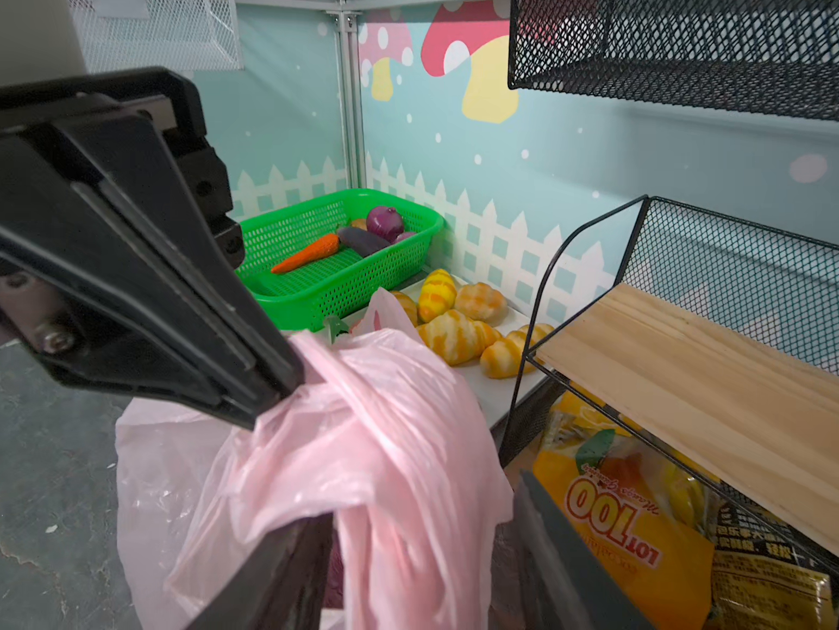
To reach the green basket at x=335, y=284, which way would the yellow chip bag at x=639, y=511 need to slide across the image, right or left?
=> left
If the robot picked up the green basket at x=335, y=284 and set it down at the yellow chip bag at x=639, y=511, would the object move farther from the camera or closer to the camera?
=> closer
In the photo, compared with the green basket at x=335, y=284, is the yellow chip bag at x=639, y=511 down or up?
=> down
